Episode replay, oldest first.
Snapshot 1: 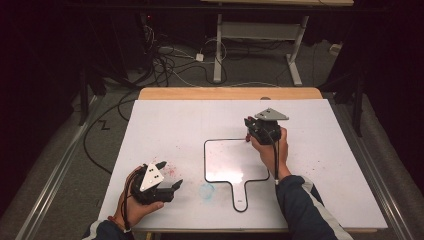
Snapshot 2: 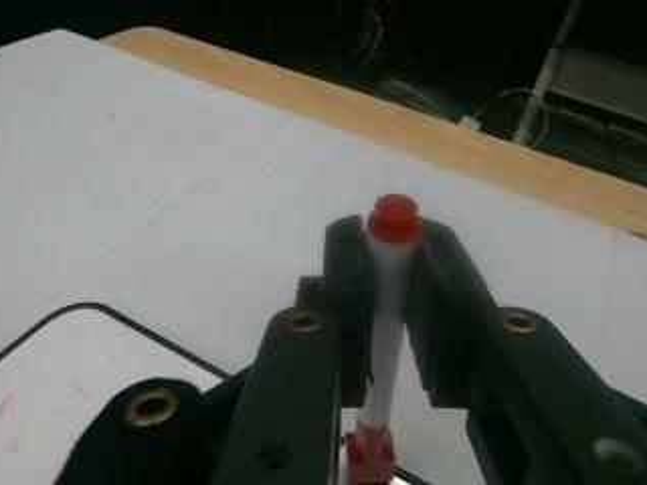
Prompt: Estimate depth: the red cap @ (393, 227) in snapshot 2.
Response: Around 8.9 centimeters

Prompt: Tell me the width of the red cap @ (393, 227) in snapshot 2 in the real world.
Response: Around 1.0 centimeters

